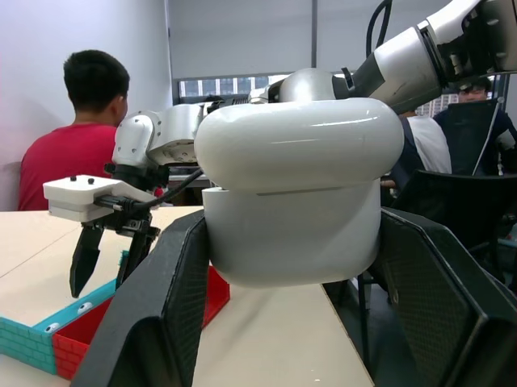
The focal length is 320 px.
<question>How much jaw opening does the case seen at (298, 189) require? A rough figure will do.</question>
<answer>0.05m</answer>
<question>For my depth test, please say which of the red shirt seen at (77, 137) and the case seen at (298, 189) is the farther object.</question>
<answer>the red shirt</answer>
